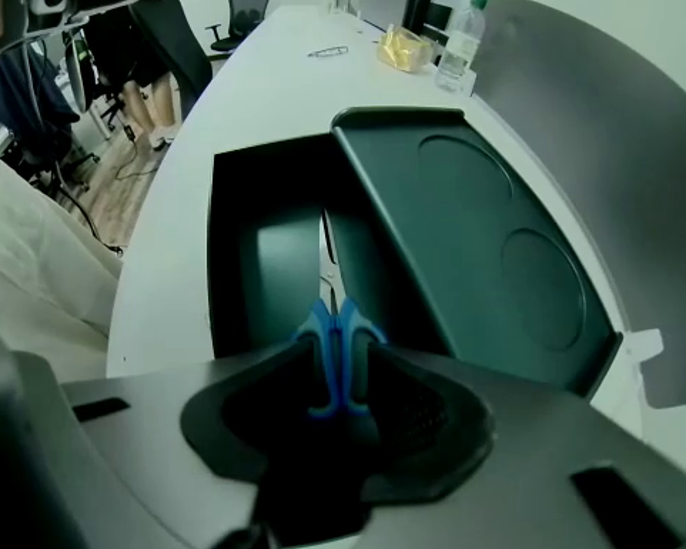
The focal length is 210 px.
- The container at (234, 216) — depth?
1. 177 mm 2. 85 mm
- 1.
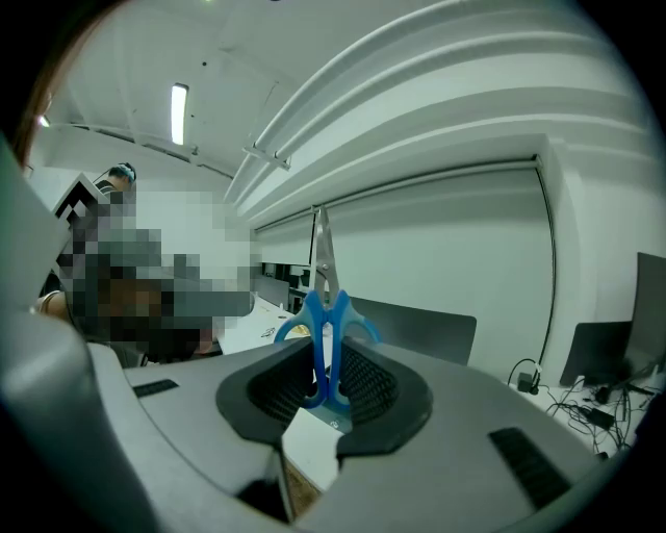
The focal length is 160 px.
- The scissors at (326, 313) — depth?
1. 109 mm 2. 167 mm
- 1.
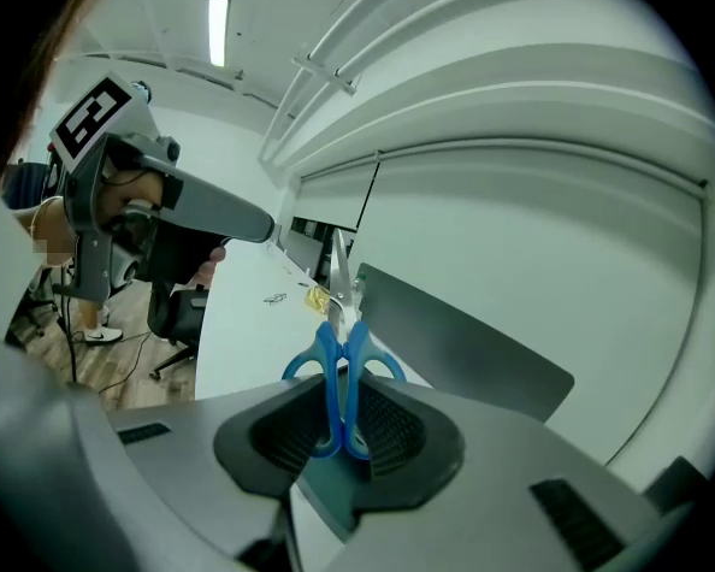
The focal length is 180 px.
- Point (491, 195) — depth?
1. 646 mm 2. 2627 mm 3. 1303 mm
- 1.
